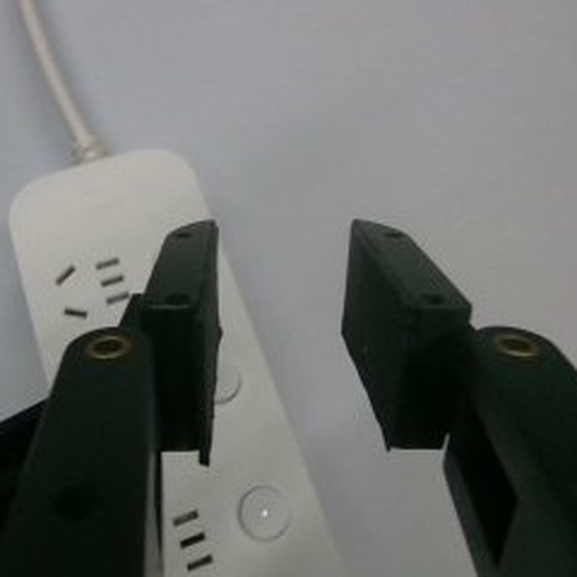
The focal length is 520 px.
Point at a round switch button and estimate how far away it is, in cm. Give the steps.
Position in the image: (263, 503)
Edge pixels: (265, 486), (265, 539)
Span in pixels = 539 - 486 = 53 px
True span ~ 1.5 cm
Depth = focal length * true span / span in pixels = 520 * 1.5 / 53 = 14.7 cm
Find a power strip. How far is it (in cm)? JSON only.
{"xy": [97, 212], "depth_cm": 18.3}
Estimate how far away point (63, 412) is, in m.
0.064
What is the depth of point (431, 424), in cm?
8.4
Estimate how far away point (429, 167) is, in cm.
23.3
